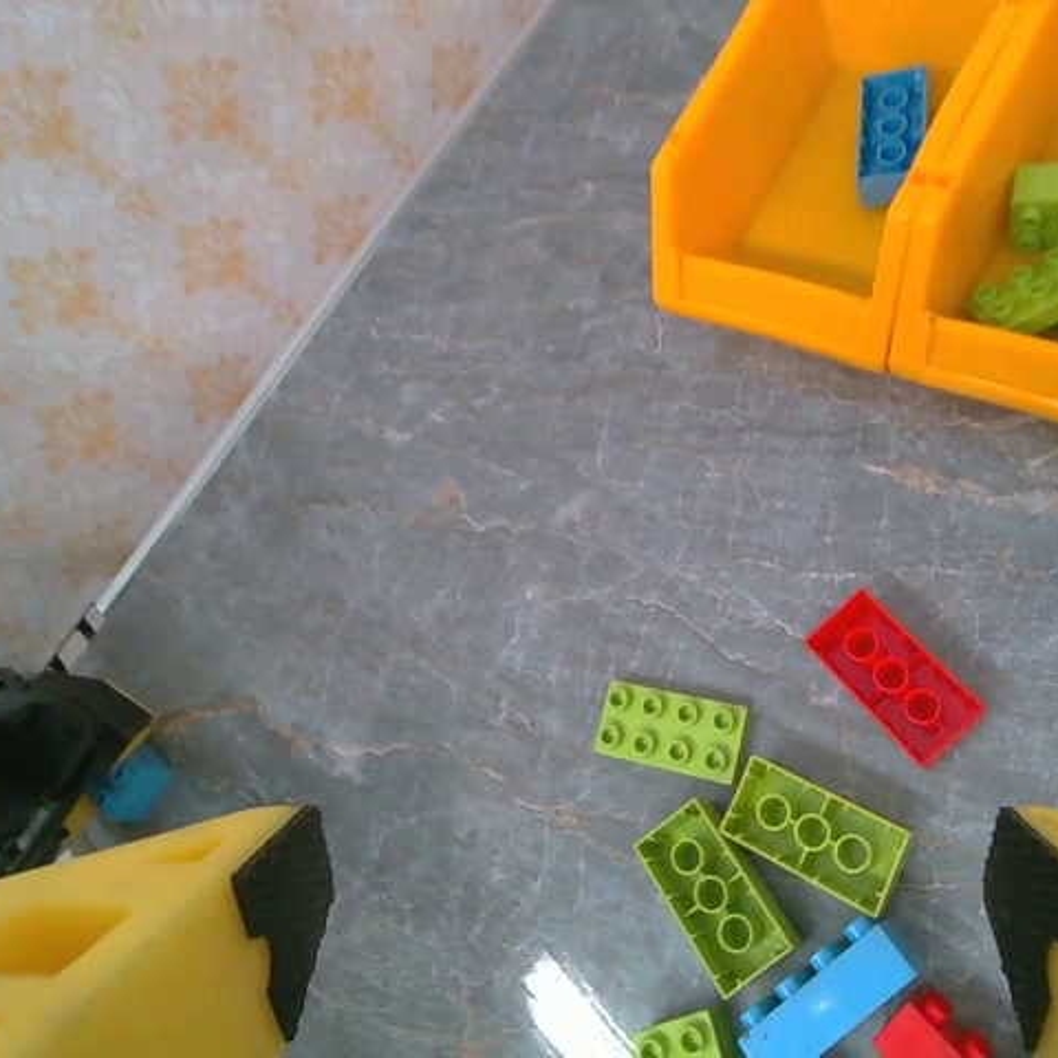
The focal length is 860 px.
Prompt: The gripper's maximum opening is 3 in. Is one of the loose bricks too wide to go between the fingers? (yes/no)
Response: No.

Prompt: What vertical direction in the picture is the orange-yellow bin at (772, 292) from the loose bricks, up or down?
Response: Up.

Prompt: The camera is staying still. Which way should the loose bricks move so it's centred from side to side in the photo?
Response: Left.

